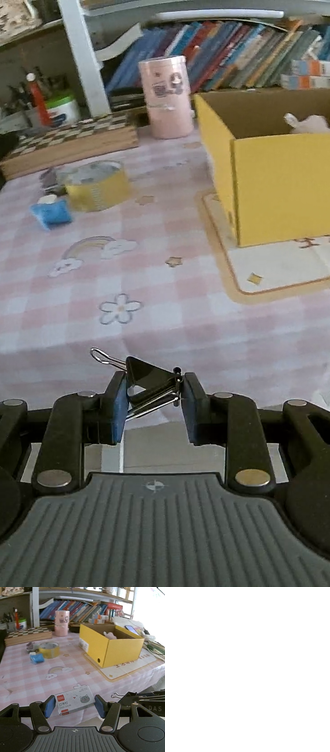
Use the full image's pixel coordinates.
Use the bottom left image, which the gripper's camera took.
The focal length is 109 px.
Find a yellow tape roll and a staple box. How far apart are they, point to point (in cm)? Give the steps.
Yellow tape roll: pixel (49, 650), depth ≈ 41.8 cm
Staple box: pixel (74, 702), depth ≈ 13.9 cm
Gap in the image plane ≈ 16.1 cm
Depth gap = 41.8 − 13.9 = 27.9 cm
Straight-line distance = √(gap in the image plane² + depth gap²) = √(16.1² + 27.9²) = 32.2 cm
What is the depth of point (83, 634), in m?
0.480
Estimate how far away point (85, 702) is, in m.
0.138
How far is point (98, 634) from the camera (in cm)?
38.3
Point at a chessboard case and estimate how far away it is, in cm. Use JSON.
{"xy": [28, 636], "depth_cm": 54.8}
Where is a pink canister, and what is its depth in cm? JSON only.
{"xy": [61, 623], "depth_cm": 60.3}
